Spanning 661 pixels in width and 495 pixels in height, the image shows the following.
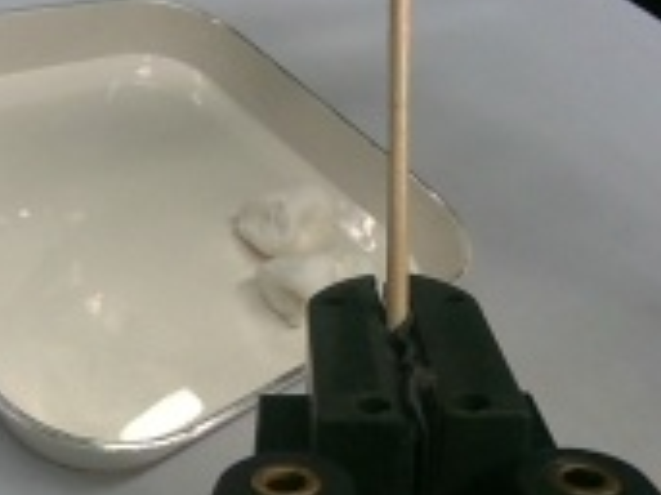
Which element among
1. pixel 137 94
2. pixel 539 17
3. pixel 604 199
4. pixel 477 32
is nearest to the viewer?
pixel 137 94

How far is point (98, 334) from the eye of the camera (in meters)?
0.199

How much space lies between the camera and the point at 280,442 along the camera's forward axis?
0.282 ft

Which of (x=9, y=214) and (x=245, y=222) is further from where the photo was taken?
(x=245, y=222)

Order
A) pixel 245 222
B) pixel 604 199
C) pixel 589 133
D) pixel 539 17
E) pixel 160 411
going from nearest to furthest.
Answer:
pixel 160 411 → pixel 245 222 → pixel 604 199 → pixel 589 133 → pixel 539 17

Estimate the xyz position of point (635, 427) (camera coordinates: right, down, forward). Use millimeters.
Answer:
(88, 52, 241)

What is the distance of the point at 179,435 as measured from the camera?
0.166m

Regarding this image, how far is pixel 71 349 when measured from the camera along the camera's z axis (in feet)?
0.634

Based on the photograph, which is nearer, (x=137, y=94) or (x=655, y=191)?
(x=137, y=94)

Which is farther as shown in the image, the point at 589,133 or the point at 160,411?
the point at 589,133

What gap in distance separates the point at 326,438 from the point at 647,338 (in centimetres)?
22.3

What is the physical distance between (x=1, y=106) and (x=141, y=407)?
0.115 m

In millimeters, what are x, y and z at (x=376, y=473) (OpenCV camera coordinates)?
(4, 22, 78)

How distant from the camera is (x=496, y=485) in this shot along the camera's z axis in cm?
7.8

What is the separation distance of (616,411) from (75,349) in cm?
15.3

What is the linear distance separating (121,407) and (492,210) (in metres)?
0.163

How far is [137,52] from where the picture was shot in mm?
295

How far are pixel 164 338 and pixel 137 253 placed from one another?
30 millimetres

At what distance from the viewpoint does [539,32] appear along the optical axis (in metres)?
0.442

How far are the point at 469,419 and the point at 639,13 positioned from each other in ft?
1.628

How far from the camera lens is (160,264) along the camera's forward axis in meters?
0.224

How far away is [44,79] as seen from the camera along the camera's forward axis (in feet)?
0.880

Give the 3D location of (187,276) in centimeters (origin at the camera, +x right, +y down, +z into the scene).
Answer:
(-3.8, 0.8, 22.4)
